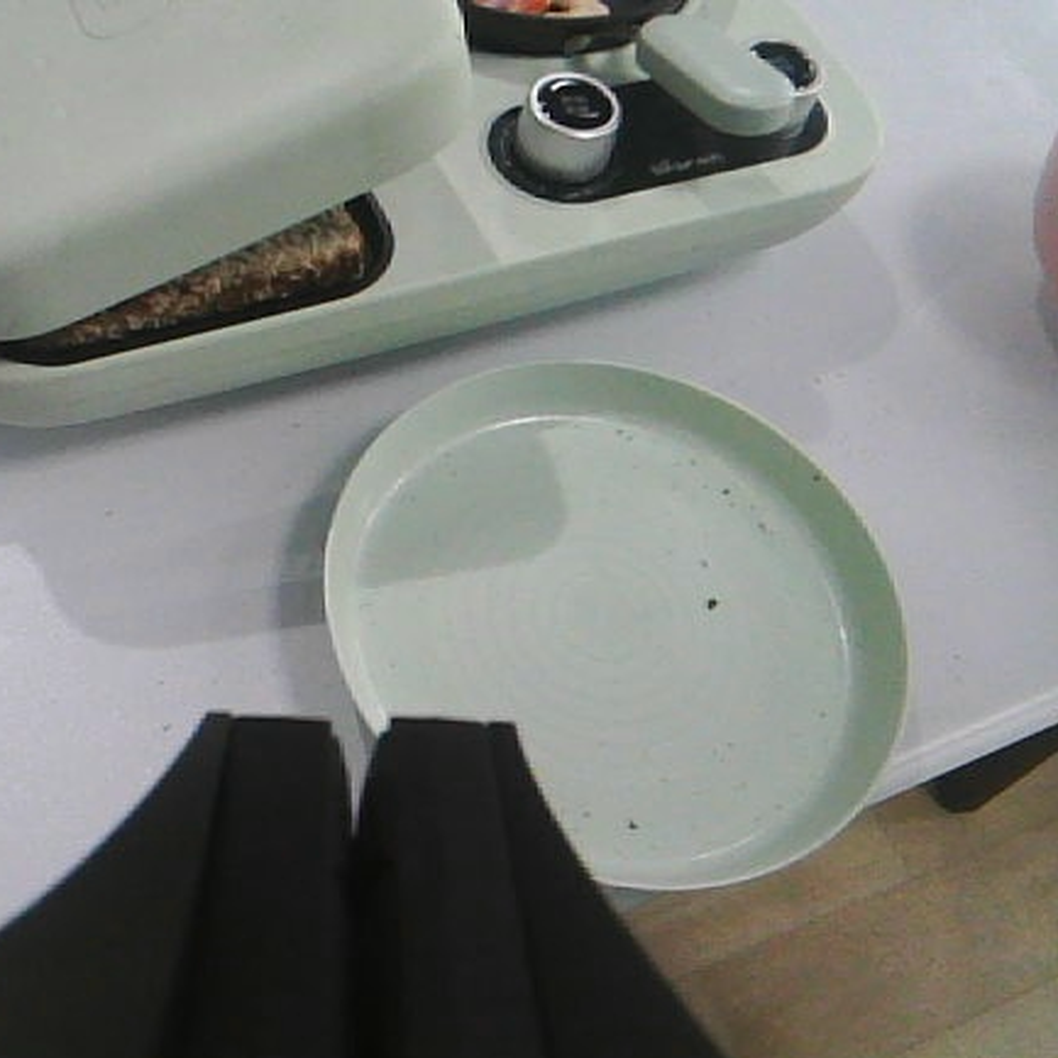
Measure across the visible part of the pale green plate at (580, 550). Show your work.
Real span ≈ 18.2 cm
Opposite edges: (371, 444), (874, 778)
Span in pixels = √((874 − 371)² + (778 − 444)²) = 604 px
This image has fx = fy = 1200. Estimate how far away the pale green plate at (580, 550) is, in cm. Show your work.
Distance = focal length × real span ÷ span in pixels = 1200 × 18.2 ÷ 604 = 36.2 cm
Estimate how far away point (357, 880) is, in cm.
9.4
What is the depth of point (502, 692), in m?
0.367
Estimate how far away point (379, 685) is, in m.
0.362
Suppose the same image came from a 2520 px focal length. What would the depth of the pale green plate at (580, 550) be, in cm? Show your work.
Distance = focal length × real span ÷ span in pixels = 2520 × 18.2 ÷ 604 = 75.9 cm
